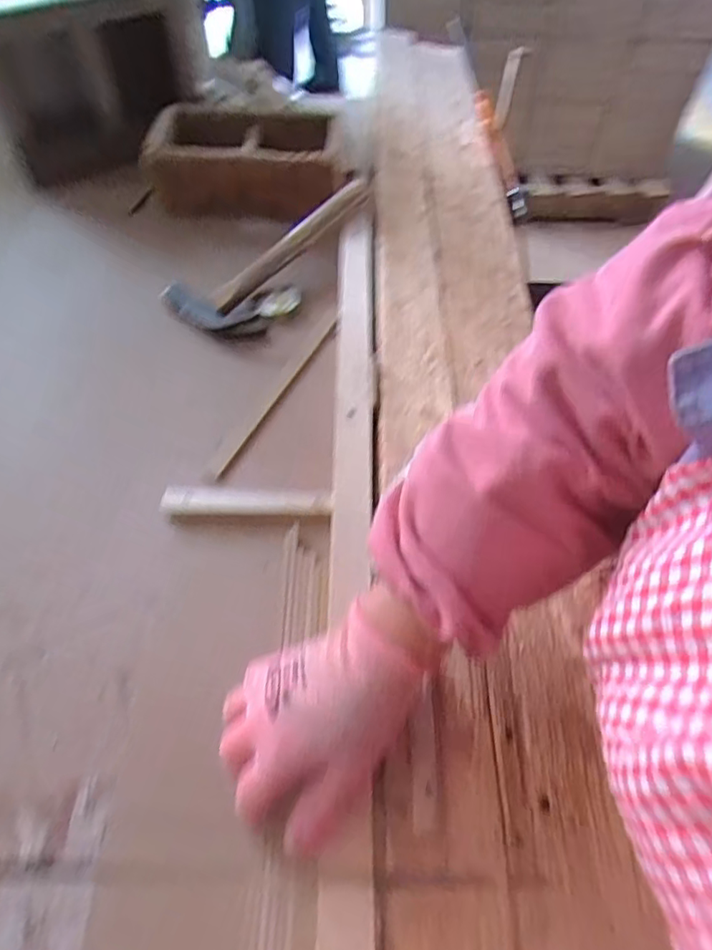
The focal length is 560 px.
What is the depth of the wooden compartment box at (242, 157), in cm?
76.2
